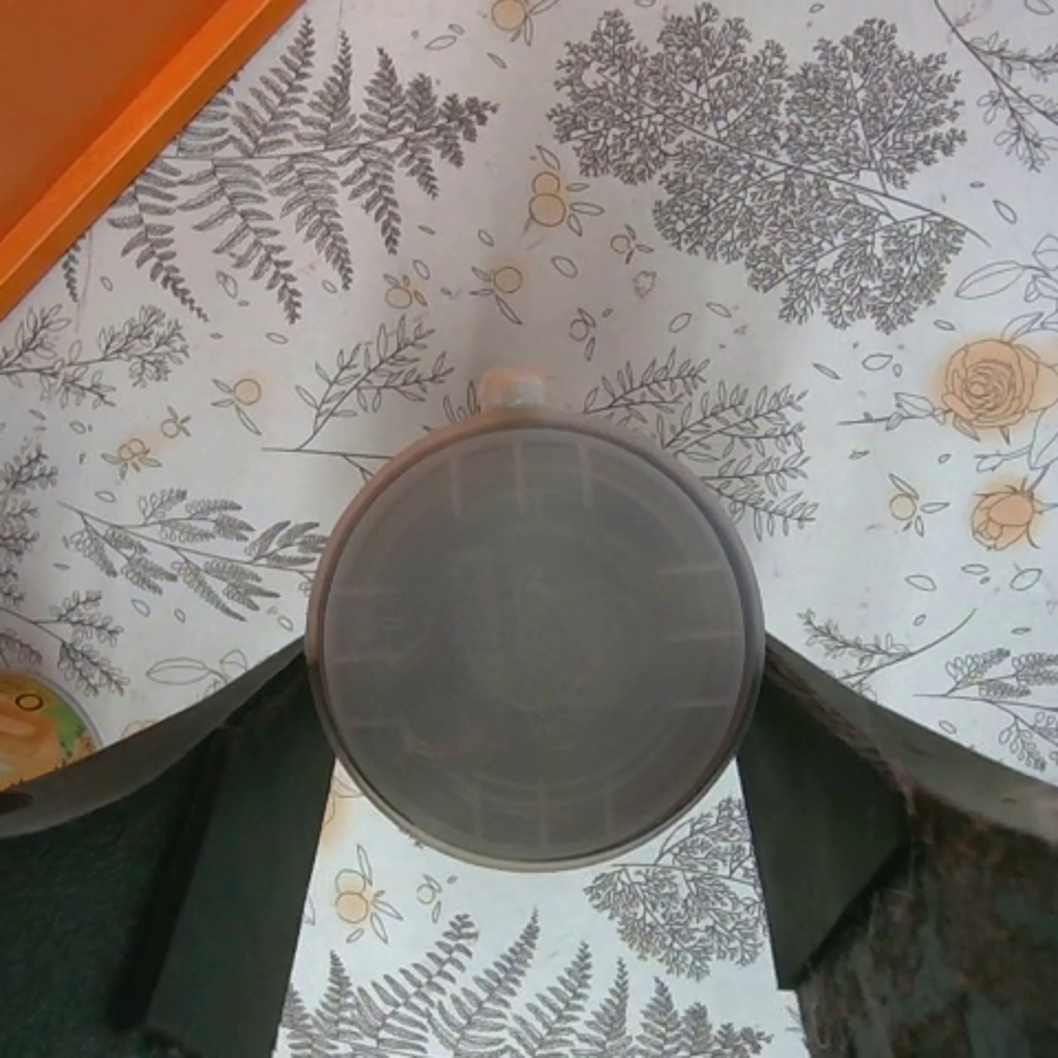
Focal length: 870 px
Width of the yellow tube can please. Roughly is fine. Use a full sentence. Answer: The yellow tube can is approximately 7 cm in width.
Work out how far the yellow tube can is from the camera's viewpoint. Roughly is fine. Use a full sentence. Answer: The distance from the camera to the yellow tube can is 12 cm.
